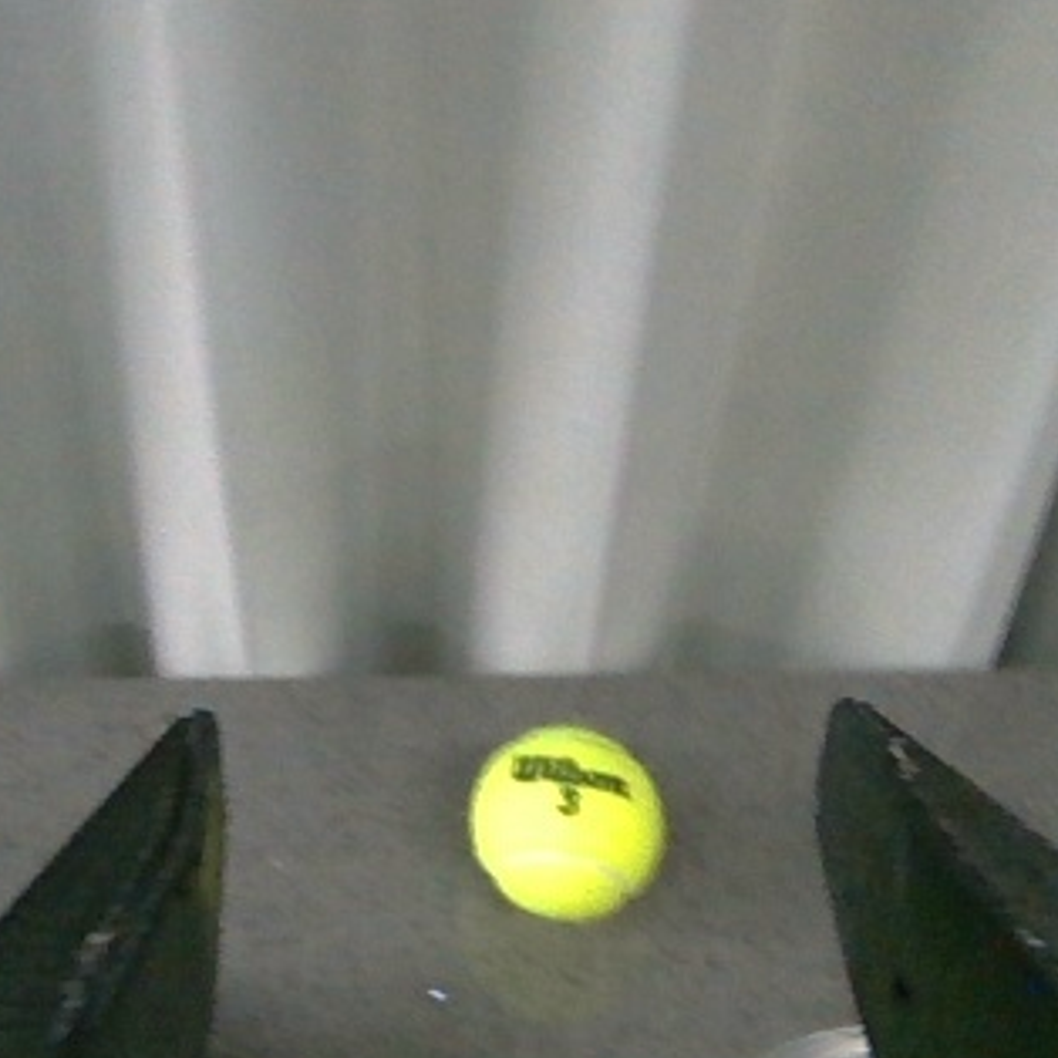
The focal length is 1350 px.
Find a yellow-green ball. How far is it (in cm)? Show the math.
Pixel: (564, 806)
Opposite edges: (508, 746), (628, 901)
Span in pixels = sqrt((628 - 508)**2 + (901 - 746)**2) = 196 px
True span ~ 6.8 cm
Depth = focal length * true span / span in pixels = 1350 * 6.8 / 196 = 46.8 cm
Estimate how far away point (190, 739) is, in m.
0.094
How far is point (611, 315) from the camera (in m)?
0.492
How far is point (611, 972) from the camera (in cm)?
48.9
